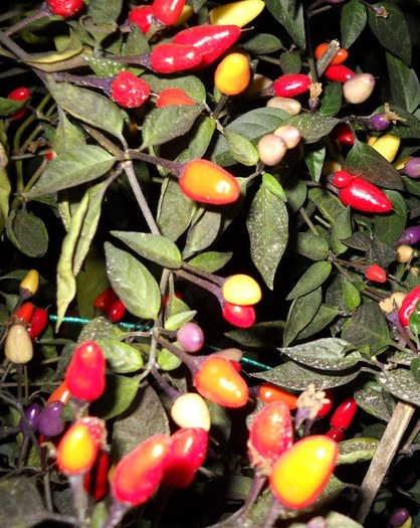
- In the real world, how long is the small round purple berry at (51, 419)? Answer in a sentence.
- Measured along its longest side, the small round purple berry at (51, 419) is about 0.013 meters.
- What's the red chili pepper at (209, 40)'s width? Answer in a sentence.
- From the image, the width of the red chili pepper at (209, 40) is estimated at 0.013 meters.
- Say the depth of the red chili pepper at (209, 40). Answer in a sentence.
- The distance from the camera to the red chili pepper at (209, 40) is 0.301 meters.
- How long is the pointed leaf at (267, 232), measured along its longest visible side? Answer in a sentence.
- The span of the pointed leaf at (267, 232) along its longest direction is 0.034 meters.
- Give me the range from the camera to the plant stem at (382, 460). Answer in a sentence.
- The distance from the camera to the plant stem at (382, 460) is 0.325 meters.
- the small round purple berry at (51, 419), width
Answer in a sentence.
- Measured across, the small round purple berry at (51, 419) comes to 0.009 meters.
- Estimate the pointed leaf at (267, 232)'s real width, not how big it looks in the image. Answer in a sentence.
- From the image, the width of the pointed leaf at (267, 232) is estimated at 0.013 meters.
